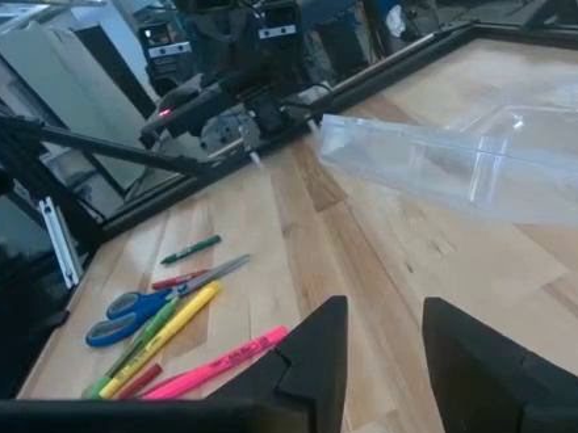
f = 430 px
What left-right and up-down translation of the end effector aligns it with the pink marker, leaving depth alone?
a: right: 131 mm / up: 159 mm
b: left: 131 mm / up: 159 mm
c: left: 131 mm / down: 159 mm
d: right: 131 mm / down: 159 mm
=> c
Distance of the green pen near (214, 240) from the gripper fingertips?
a: 444 mm
b: 237 mm
=> a
What's the straight-line gap from fingertip to the yellow highlighter?
a: 188 mm
b: 55 mm
c: 102 mm
d: 345 mm
=> d
What's the remaining forward stroke to the pink marker?
a: 171 mm
b: 86 mm
c: 121 mm
=> a
